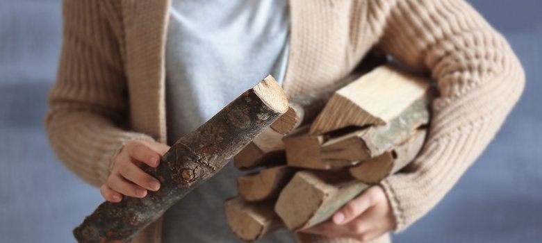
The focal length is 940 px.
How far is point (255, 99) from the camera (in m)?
1.026
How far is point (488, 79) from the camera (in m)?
1.334
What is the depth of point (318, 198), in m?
1.205
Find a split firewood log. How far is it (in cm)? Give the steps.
Pixel: (370, 99)
Edges: (310, 127), (427, 78)
Size in the image = √((427 - 310)² + (127 - 78)²) = 127 px
Physical size ≈ 17.0 cm
Distance from the camera = focal length · physical size / size in the image = 940 · 17.0 / 127 = 125.8 cm
